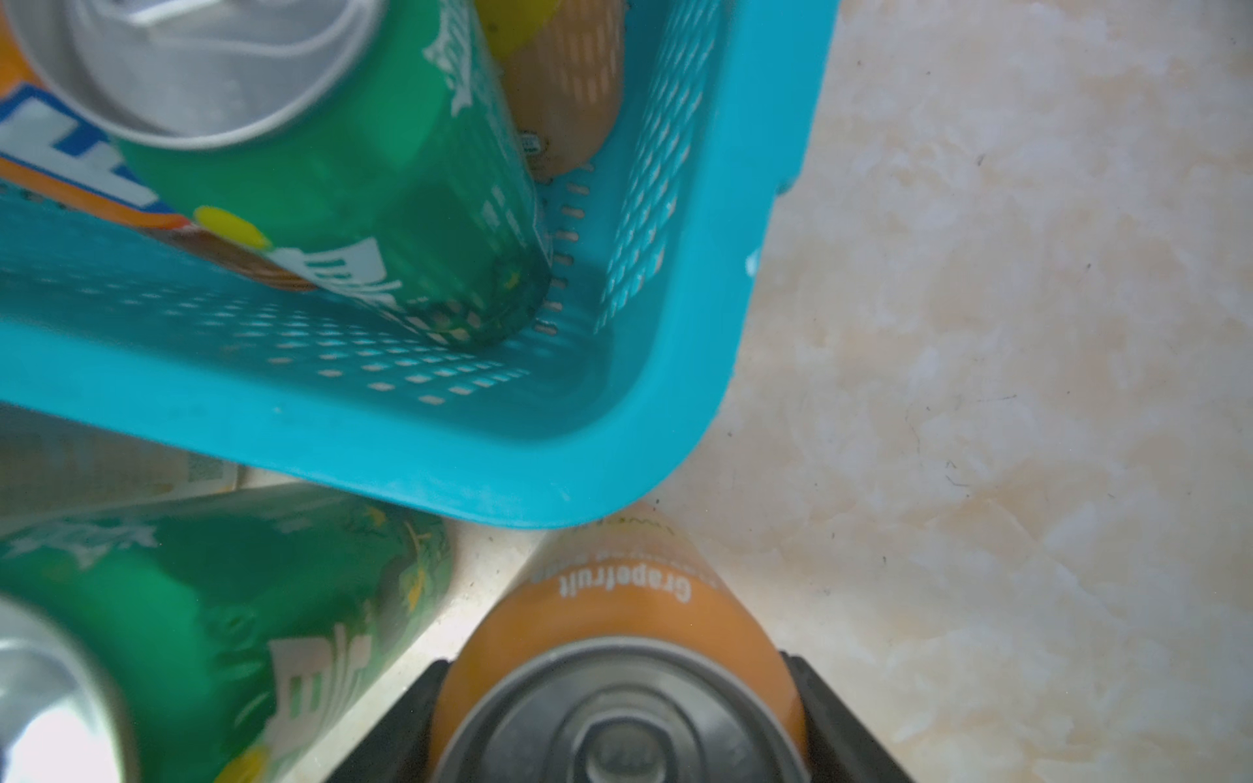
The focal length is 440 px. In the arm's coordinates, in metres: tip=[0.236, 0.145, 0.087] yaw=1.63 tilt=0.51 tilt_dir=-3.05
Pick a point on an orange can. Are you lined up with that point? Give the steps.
Orange can: at (620, 675)
Spot straight below the gripper: (620, 664)
Error right in the image ≈ 0.001 m
Error up in the image ≈ 0.013 m (as if seen from straight overhead; perspective puts the point's pixel below the landing spot)
Image right, in the arm's axes = (cos(yaw), sin(yaw)) = (cos(1.63), sin(1.63)) = (-0.059, 0.998)
Image up, in the arm's axes = (-sin(yaw), cos(yaw)) = (-0.998, -0.059)
Move = error right · image right + error up · image up = 0.001 · (-0.059, 0.998) + 0.013 · (-0.998, -0.059) = (-0.013, 0.000) m
New position = tip + move = (0.236, 0.145) + (-0.013, 0.000) = (0.223, 0.145) m
Length of the move = √((-0.013)² + 0.000²) = 0.013 m
Lined up (within 0.02 m)? 0.013 < 0.02, so yes
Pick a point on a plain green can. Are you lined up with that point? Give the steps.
Plain green can: at (211, 618)
Spot straight below the gripper: (620, 664)
Error right in the image ≈ -0.073 m
Error up in the image ≈ 0.015 m
Image right, in the arm's axes = (cos(yaw), sin(yaw)) = (cos(1.63), sin(1.63)) = (-0.059, 0.998)
Image up, in the arm's axes = (-sin(yaw), cos(yaw)) = (-0.998, -0.059)
Move = error right · image right + error up · image up = -0.073 · (-0.059, 0.998) + 0.015 · (-0.998, -0.059) = (-0.011, -0.074) m
New position = tip + move = (0.236, 0.145) + (-0.011, -0.074) = (0.225, 0.071) m
Length of the move = √((-0.011)² + (-0.074)²) = 0.075 m
Lined up (within 0.02 m)? 0.075 ≥ 0.02, so no
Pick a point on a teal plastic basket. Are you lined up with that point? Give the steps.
Teal plastic basket: at (528, 433)
Spot straight below the gripper: (620, 664)
Error right in the image ≈ -0.016 m
Error up in the image ≈ 0.047 m
Image right, in the arm's axes = (cos(yaw), sin(yaw)) = (cos(1.63), sin(1.63)) = (-0.059, 0.998)
Image up, in the arm's axes = (-sin(yaw), cos(yaw)) = (-0.998, -0.059)
Move = error right · image right + error up · image up = -0.016 · (-0.059, 0.998) + 0.047 · (-0.998, -0.059) = (-0.046, -0.019) m
New position = tip + move = (0.236, 0.145) + (-0.046, -0.019) = (0.190, 0.126) m
Length of the move = √((-0.046)² + (-0.019)²) = 0.050 m
Lined up (within 0.02 m)? 0.050 ≥ 0.02, so no
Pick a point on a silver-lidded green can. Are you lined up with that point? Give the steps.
Silver-lidded green can: at (310, 123)
Spot straight below the gripper: (620, 664)
Error right in the image ≈ -0.043 m
Error up in the image ≈ 0.087 m
Image right, in the arm's axes = (cos(yaw), sin(yaw)) = (cos(1.63), sin(1.63)) = (-0.059, 0.998)
Image up, in the arm's axes = (-sin(yaw), cos(yaw)) = (-0.998, -0.059)
Move = error right · image right + error up · image up = -0.043 · (-0.059, 0.998) + 0.087 · (-0.998, -0.059) = (-0.084, -0.048) m
New position = tip + move = (0.236, 0.145) + (-0.084, -0.048) = (0.152, 0.097) m
Length of the move = √((-0.084)² + (-0.048)²) = 0.097 m
Lined up (within 0.02 m)? 0.097 ≥ 0.02, so no
